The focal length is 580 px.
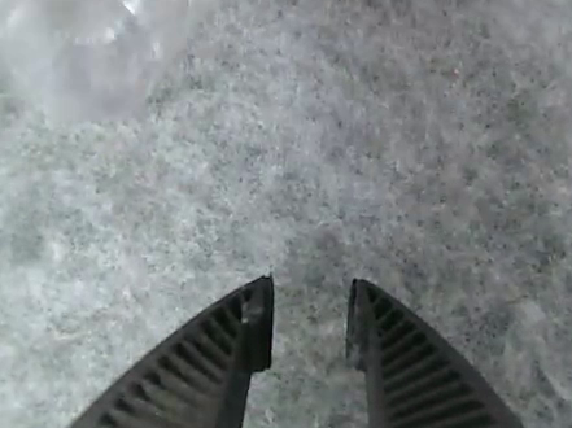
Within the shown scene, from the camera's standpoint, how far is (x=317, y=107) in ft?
0.504

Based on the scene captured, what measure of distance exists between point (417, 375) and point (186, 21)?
10.5 centimetres

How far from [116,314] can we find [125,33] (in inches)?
2.76

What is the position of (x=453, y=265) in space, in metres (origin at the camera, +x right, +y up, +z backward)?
(0.044, -0.013, -0.150)

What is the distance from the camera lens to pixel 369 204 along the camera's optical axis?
0.151 metres

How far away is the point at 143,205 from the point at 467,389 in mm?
88

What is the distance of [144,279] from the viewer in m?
0.145

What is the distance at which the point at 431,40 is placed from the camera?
0.157 metres

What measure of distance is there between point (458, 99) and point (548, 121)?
0.085 feet

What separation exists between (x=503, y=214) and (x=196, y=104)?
8.6 cm

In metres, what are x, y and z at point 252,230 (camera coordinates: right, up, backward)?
(-0.008, -0.004, -0.148)

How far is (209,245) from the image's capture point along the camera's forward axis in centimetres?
14.7

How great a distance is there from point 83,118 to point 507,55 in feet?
0.372

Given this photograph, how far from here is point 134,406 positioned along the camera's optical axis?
0.092m

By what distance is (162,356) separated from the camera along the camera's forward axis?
104 millimetres

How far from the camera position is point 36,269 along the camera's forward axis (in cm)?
14.4

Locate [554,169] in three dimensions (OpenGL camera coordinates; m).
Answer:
(0.073, 0.012, -0.154)

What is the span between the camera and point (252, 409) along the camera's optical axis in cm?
14.2
